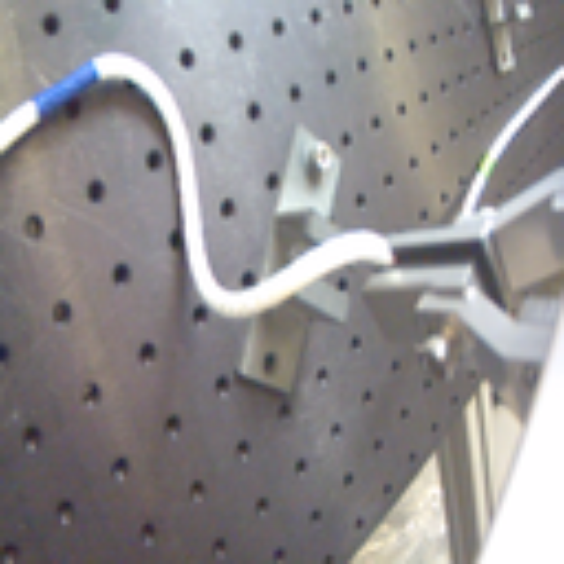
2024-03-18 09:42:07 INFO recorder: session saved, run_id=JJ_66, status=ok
If you measured from the camera, would the point at <24, 337> or the point at <438, 200> be closer? Use a full sentence.
For the point at <24, 337> versus the point at <438, 200>, closer to the camera is the point at <24, 337>.
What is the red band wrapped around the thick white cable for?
The band is blue, not red; its purpose isn't shown.
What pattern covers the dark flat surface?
It has a regular grid of small round holes.
I need to know which of the metal fixture at <306, 231> and the point at <77, 473> is farther from the camera. Use a full sentence.
Of the metal fixture at <306, 231> and the point at <77, 473>, the more distant from the viewpoint is the metal fixture at <306, 231>.
Roughly how far is the point at <24, 337> from the metal fixture at <306, 231> in the actual scene, in m? Use a full sentence.
In the real scene, the point at <24, 337> and the metal fixture at <306, 231> are separated by 0.111 m, point to point.
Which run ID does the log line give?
JJ_66
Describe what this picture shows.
A white cable with a coloured band curves over a dark metal board to a grey clamp-like fixture, with a metal bracket bolted beneath it.
